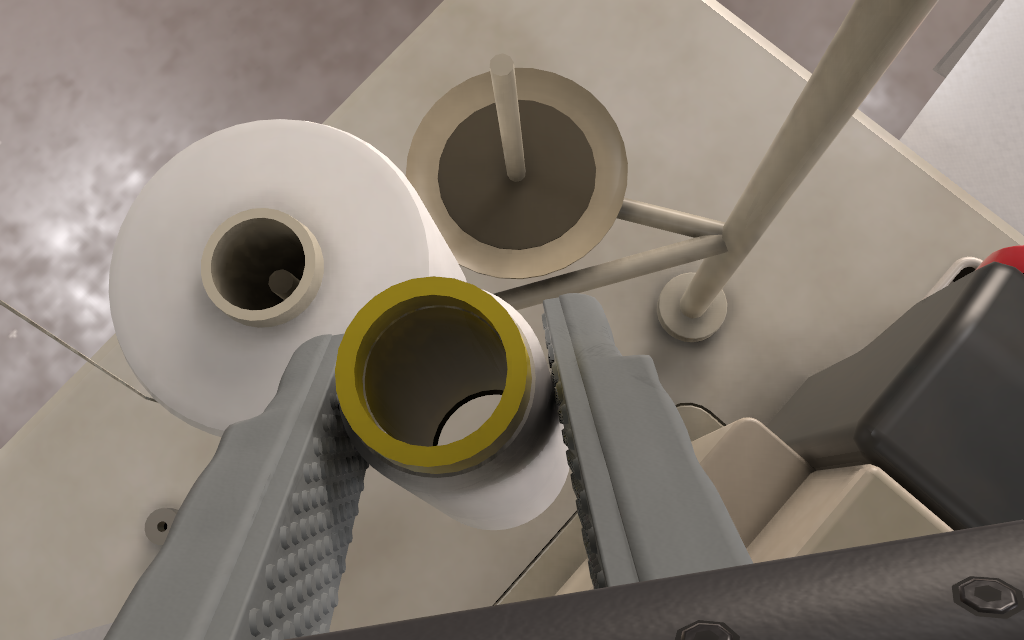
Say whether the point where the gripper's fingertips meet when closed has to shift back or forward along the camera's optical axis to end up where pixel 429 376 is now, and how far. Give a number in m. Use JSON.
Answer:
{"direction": "forward", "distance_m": 0.025}

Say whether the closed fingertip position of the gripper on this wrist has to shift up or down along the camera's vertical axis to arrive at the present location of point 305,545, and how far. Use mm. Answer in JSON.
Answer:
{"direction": "down", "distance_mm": 21}

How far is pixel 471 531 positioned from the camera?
0.523 meters

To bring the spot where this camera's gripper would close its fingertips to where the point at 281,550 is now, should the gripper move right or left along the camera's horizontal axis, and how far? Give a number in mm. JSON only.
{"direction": "left", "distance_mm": 18}

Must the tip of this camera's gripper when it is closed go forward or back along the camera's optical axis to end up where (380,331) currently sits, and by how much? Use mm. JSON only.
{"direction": "back", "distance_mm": 36}

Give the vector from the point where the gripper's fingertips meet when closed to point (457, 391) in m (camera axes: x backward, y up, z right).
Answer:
(-0.069, -0.010, -0.004)

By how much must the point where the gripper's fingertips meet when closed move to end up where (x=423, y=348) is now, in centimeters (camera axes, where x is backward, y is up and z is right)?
(0.4, 0.4, -0.6)

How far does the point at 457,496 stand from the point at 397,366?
3.1cm

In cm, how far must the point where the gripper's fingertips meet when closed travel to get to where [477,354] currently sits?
1.9

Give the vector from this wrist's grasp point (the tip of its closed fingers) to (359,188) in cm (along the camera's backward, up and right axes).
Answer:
(-8.9, 5.0, -3.5)

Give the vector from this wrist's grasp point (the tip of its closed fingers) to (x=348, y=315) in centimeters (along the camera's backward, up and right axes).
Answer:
(-8.1, 1.1, -3.7)

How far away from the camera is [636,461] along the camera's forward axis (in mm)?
113

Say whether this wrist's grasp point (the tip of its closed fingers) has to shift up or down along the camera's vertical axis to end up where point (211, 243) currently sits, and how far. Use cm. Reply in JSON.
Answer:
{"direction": "up", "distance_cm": 3.3}

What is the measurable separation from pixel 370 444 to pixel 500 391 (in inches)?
5.37

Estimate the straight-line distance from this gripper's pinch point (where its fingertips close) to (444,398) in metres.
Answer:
0.065

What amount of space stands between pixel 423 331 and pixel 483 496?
32mm

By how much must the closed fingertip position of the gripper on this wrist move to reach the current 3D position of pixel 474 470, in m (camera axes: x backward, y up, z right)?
(0.040, -0.014, 0.005)

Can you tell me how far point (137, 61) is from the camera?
1.439 m

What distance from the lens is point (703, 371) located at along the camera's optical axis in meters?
0.534

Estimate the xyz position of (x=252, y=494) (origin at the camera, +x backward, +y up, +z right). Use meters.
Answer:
(-0.121, -0.023, -0.035)
